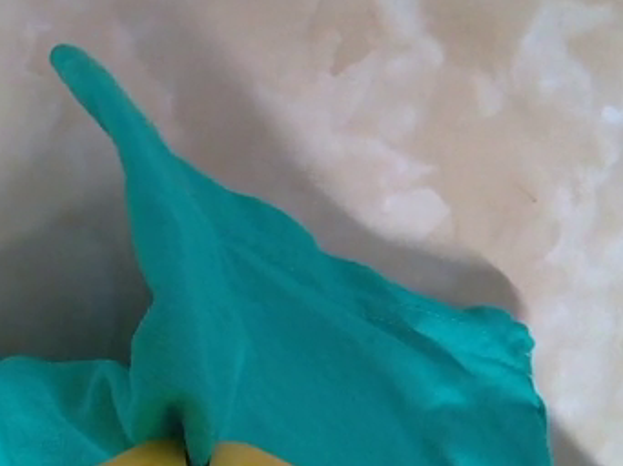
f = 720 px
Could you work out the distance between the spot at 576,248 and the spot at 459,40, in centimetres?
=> 7.8 centimetres
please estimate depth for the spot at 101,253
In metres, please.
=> 0.175 metres
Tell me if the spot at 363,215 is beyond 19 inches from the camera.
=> no
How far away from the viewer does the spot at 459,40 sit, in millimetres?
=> 213 millimetres
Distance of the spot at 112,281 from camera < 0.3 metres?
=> yes
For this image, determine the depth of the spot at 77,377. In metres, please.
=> 0.162 metres
